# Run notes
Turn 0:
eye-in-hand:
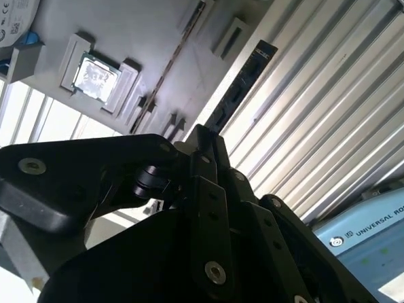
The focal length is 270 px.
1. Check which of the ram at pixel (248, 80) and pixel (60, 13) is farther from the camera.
pixel (60, 13)
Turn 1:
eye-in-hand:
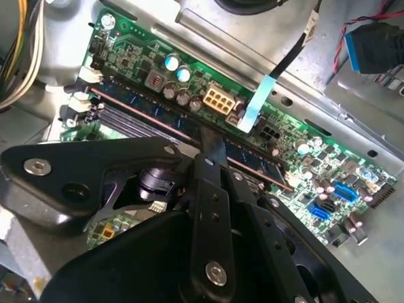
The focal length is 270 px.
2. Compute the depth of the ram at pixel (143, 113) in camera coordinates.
roughly 150 millimetres
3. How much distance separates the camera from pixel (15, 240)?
roughly 66 millimetres
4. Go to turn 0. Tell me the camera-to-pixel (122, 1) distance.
roughly 228 millimetres
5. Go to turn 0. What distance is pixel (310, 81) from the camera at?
roughly 272 millimetres
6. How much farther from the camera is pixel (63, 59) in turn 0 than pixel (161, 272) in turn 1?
176 millimetres
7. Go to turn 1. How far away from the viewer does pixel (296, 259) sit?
roughly 99 millimetres
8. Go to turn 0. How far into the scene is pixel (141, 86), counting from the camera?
roughly 263 millimetres
